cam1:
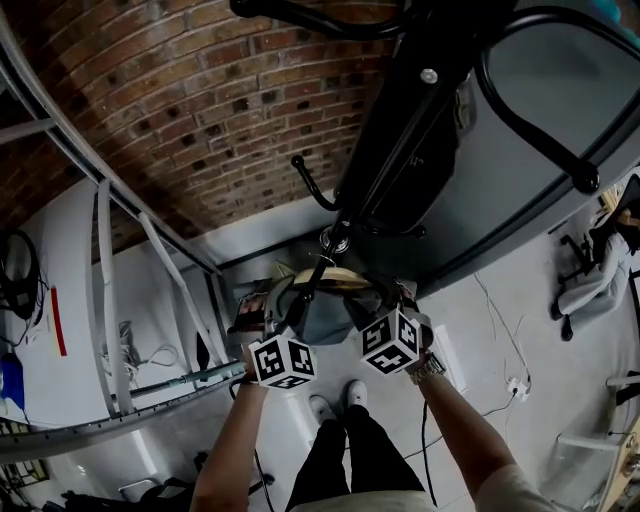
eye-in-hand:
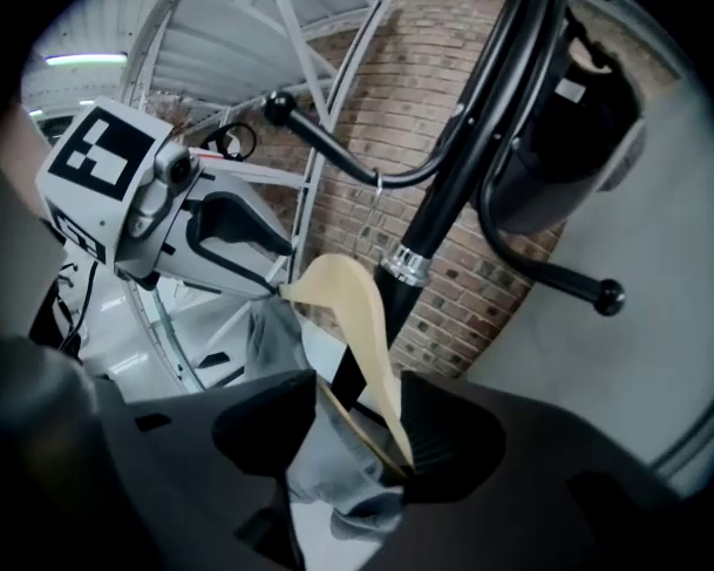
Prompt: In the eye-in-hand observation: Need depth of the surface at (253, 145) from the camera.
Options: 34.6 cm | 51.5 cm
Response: 51.5 cm

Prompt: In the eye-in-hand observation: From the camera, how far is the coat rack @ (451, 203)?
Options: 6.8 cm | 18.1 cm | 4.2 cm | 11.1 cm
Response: 11.1 cm

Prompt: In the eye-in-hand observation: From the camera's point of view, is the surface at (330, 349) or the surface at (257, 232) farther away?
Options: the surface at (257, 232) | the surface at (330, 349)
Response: the surface at (330, 349)

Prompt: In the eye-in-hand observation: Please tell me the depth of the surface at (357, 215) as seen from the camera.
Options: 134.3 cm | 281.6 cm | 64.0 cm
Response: 64.0 cm

